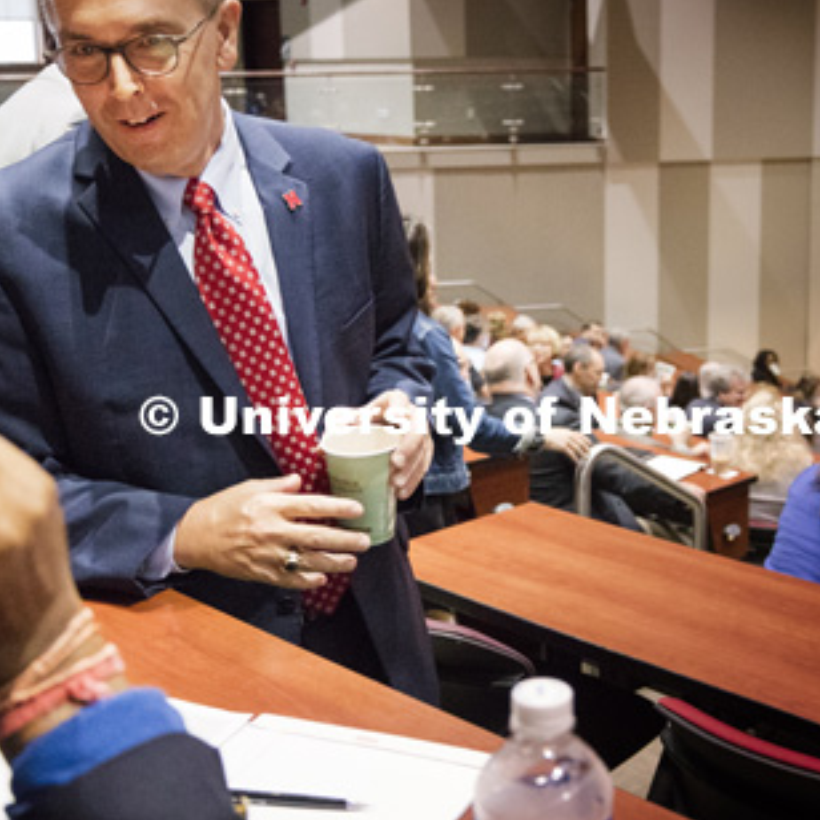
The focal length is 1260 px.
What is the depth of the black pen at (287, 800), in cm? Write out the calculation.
Edge pixels: (230, 796), (361, 805)
True size across the view ≈ 11.0 cm
Apparent size = √((361 - 230)² + (805 - 796)²) = 131 px
Distance from the camera = focal length · true size / apparent size = 1260 · 11.0 / 131 = 105.8 cm
